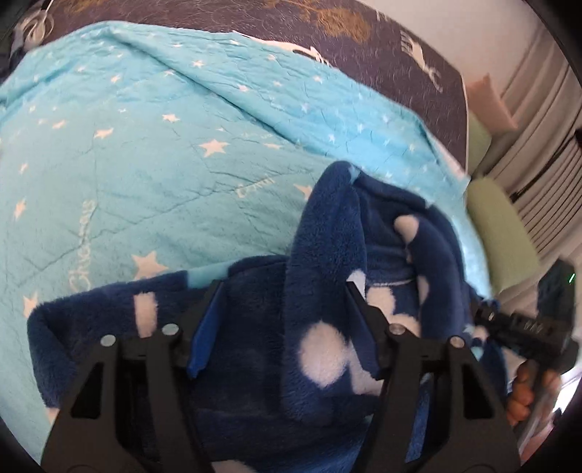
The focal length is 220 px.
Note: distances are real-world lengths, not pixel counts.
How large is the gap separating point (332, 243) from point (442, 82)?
0.987 metres

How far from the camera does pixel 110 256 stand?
10.0 centimetres

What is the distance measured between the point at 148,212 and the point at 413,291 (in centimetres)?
20.1

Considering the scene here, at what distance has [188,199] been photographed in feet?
0.487

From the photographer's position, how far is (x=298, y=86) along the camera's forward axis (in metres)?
0.397

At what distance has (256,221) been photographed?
0.158 meters

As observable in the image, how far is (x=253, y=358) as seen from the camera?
0.274 feet

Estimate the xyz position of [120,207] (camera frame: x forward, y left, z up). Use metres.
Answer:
(0.121, 0.108, 0.016)

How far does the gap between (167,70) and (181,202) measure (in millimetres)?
380

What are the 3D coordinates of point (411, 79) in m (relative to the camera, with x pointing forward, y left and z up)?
(0.549, -0.450, 0.530)

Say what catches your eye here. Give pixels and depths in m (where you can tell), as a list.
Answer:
- dark blue fleece garment [327,237]: 0.114 m
- light blue star blanket [146,146]: 0.163 m
- dark deer-print bedspread [364,36]

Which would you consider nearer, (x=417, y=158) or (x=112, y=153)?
(x=112, y=153)

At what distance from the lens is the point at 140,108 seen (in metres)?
0.266

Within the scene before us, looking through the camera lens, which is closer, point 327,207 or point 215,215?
point 327,207

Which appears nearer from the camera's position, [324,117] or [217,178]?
[217,178]

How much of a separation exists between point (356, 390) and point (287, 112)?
0.426 metres

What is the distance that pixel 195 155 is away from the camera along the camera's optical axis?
0.583ft

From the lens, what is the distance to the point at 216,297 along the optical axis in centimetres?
9.0
